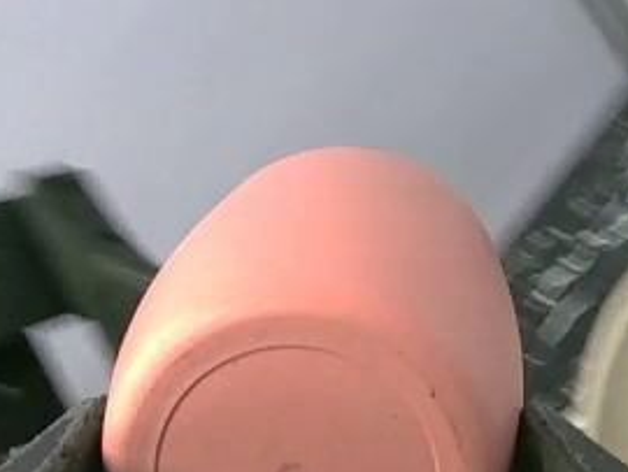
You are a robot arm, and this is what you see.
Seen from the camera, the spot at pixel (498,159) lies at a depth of 918 millimetres.
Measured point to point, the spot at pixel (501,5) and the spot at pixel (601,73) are 141 millimetres apart.
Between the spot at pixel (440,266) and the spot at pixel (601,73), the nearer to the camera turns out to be the spot at pixel (440,266).
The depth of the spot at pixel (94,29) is 748 millimetres.
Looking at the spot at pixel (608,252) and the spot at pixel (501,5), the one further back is the spot at pixel (501,5).
